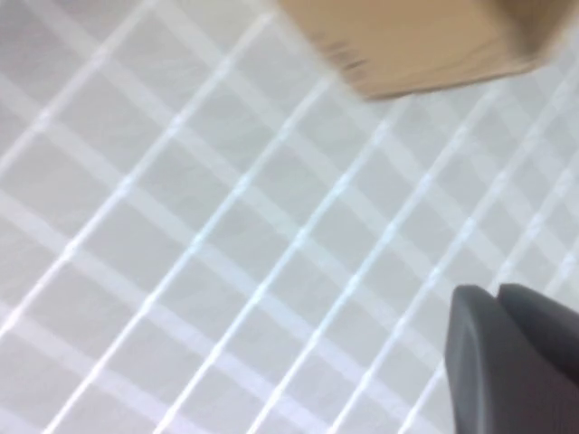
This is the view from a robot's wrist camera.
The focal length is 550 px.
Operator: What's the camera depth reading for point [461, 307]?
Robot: 11.0 cm
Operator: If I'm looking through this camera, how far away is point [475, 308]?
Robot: 9.8 cm
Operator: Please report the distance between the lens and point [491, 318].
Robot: 8.9 cm
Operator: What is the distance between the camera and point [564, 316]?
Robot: 9.3 cm
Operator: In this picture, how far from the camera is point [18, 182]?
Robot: 22.9 cm
